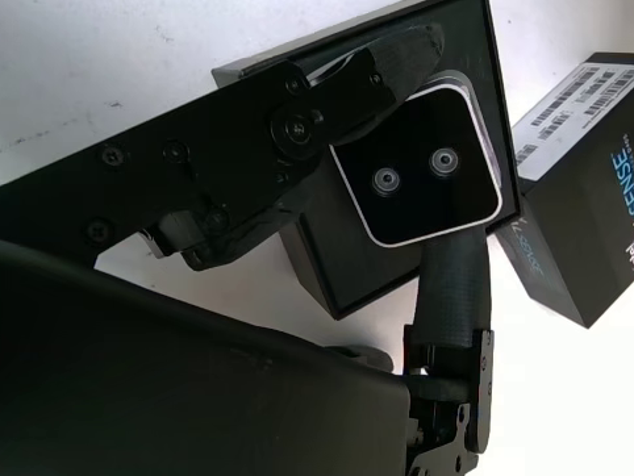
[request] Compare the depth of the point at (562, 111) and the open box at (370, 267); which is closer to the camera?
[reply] The open box at (370, 267).
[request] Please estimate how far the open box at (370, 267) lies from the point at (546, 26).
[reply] 0.141 m.
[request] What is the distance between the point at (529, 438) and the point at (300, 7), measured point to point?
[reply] 0.281 m.
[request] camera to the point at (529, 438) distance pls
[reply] 0.312 m.
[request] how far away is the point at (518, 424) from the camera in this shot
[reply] 0.302 m.
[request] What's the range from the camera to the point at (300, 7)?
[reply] 0.181 m.
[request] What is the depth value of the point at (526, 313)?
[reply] 0.273 m.
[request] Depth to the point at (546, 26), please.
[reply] 0.222 m.
